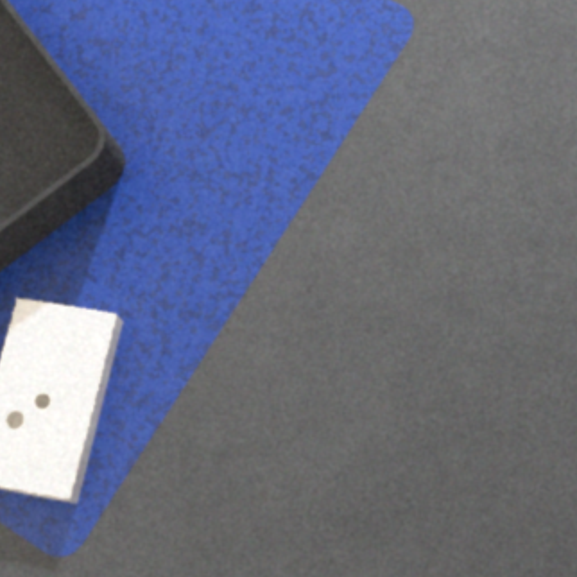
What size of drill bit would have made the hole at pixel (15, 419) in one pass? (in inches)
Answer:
0.5
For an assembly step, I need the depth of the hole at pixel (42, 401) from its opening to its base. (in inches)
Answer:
0.4
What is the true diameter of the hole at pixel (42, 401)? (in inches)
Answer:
0.4
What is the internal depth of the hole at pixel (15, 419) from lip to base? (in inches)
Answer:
0.5
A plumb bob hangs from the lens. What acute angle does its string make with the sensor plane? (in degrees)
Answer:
70
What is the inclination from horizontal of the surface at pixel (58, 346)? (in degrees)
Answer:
0
